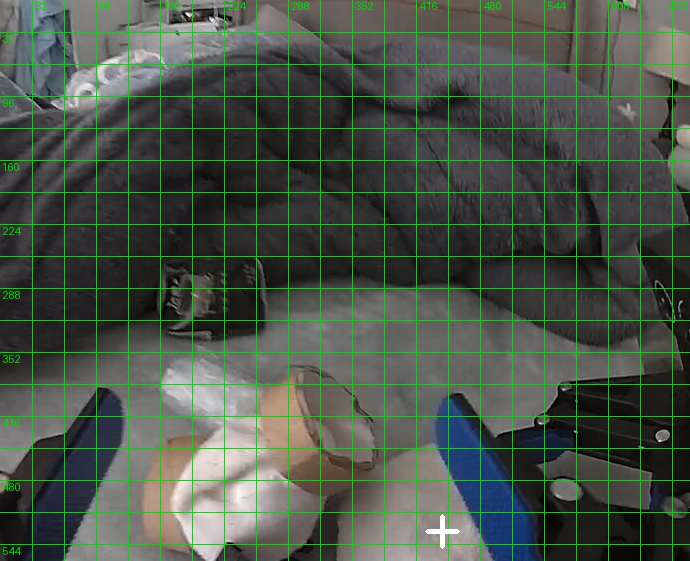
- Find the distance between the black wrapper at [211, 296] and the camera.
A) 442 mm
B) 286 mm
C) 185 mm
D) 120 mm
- B) 286 mm
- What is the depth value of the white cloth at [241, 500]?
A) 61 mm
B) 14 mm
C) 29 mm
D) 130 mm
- D) 130 mm
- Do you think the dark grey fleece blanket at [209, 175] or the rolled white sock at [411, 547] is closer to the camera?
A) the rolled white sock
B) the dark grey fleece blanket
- A) the rolled white sock
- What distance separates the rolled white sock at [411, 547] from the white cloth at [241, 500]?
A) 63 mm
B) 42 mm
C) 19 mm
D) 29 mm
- A) 63 mm
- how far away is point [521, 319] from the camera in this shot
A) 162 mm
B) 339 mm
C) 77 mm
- B) 339 mm
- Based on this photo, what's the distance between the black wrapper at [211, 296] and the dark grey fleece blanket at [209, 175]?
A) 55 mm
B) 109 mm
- B) 109 mm
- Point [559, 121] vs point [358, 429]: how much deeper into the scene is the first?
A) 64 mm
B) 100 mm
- B) 100 mm
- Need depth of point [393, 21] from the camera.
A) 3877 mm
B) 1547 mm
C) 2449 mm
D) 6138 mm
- B) 1547 mm
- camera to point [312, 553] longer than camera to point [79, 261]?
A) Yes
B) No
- B) No
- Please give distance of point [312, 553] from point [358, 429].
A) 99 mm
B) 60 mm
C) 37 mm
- B) 60 mm
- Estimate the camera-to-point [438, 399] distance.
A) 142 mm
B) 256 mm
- B) 256 mm
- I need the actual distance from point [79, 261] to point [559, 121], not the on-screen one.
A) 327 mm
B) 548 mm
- A) 327 mm
